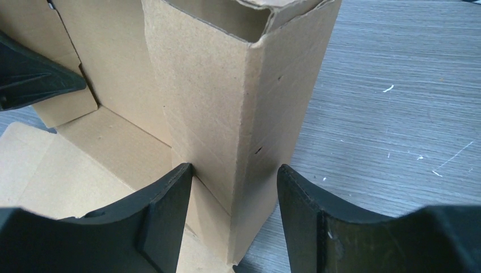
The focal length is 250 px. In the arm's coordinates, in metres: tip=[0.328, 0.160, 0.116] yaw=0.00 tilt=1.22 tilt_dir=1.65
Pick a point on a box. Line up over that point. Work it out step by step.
Box: pixel (201, 67)
Spot straight below the gripper: (232, 169)
Offset right in the image ≈ 0.003 m
Offset up in the image ≈ 0.026 m
Image right, in the arm's axes = (cos(yaw), sin(yaw)) = (cos(0.00), sin(0.00)) = (1.000, 0.000)
Image up, in the arm's axes = (-sin(yaw), cos(yaw)) = (0.000, 1.000)
Move = offset right × image right + offset up × image up = 0.003 × (1.000, 0.000) + 0.026 × (0.000, 1.000) = (0.003, 0.026) m
Goal = tip + move = (0.328, 0.160) + (0.003, 0.026) = (0.331, 0.186) m
Length of the move = √(0.003² + 0.026²) = 0.026 m
Lined up before moving (within 0.02 m)? 0.026 ≥ 0.02, so no
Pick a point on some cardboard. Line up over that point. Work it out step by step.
Cardboard: pixel (237, 51)
Spot straight below the gripper: (232, 169)
Offset right in the image ≈ 0.020 m
Offset up in the image ≈ 0.021 m
Image right, in the arm's axes = (cos(yaw), sin(yaw)) = (cos(0.00), sin(0.00)) = (1.000, 0.000)
Image up, in the arm's axes = (-sin(yaw), cos(yaw)) = (0.000, 1.000)
Move = offset right × image right + offset up × image up = 0.020 × (1.000, 0.000) + 0.021 × (0.000, 1.000) = (0.020, 0.021) m
Goal = tip + move = (0.328, 0.160) + (0.020, 0.021) = (0.348, 0.181) m
Length of the move = √(0.020² + 0.021²) = 0.029 m
Lined up before moving (within 0.02 m)? 0.029 ≥ 0.02, so no
